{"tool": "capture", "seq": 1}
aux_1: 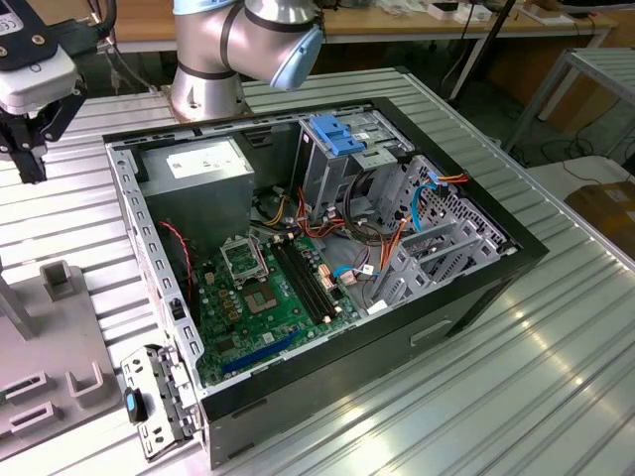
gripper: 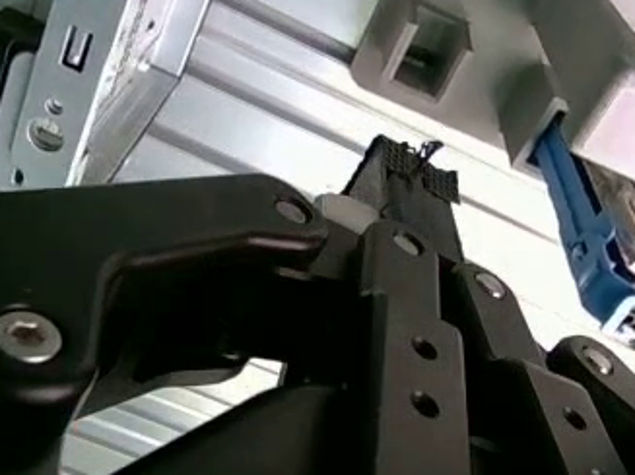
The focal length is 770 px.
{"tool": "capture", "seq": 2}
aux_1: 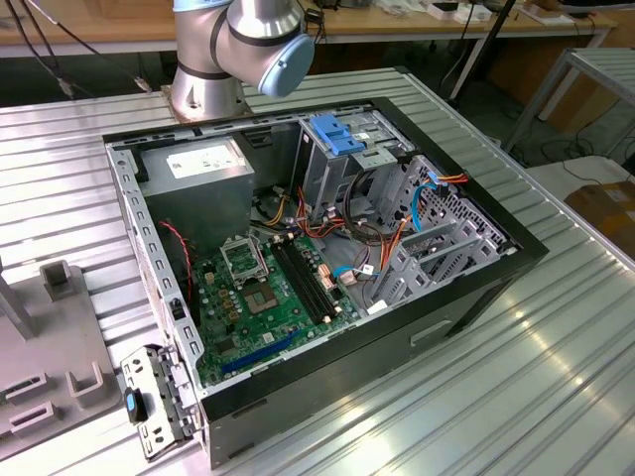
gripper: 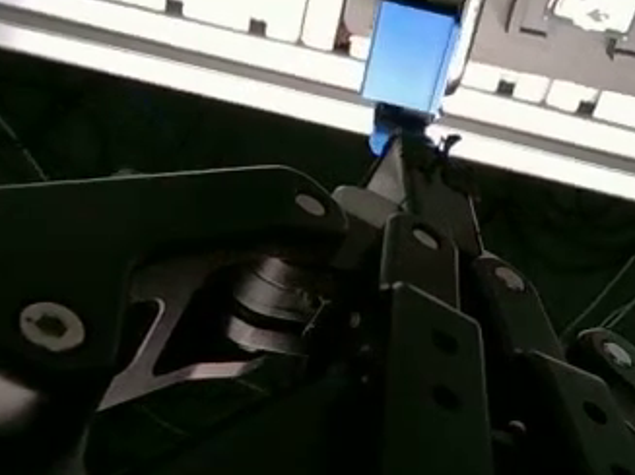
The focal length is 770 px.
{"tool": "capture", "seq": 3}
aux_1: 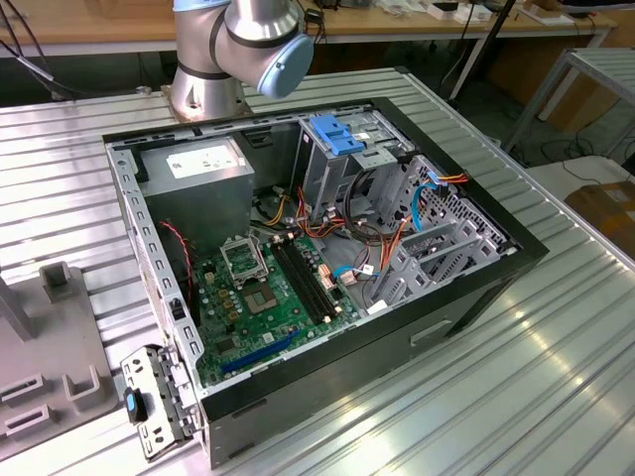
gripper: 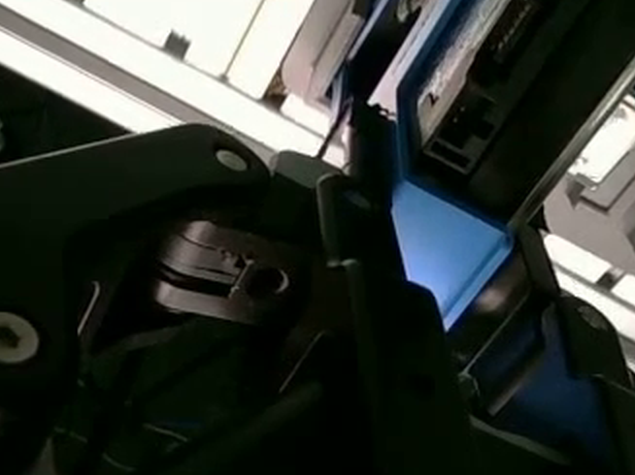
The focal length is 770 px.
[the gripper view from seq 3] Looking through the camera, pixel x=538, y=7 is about 12.1cm away.
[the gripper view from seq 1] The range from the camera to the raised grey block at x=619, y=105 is 21.1cm.
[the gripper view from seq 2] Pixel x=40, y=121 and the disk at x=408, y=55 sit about 123.6cm from each other.
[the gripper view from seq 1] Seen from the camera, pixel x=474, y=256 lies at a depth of 41.3cm.
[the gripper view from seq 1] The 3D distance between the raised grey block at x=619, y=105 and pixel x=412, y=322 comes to 14.2cm.
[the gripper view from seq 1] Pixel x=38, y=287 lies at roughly 7.9cm from the camera.
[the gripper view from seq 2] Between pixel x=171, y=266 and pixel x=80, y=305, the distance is 1.8cm.
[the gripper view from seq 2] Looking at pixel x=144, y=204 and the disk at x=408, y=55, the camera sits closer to pixel x=144, y=204.
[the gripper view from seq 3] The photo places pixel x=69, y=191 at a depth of 9.1cm.
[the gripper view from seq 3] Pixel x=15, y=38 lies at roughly 28.5cm from the camera.
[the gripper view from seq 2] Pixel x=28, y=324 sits 7.3cm from the camera.
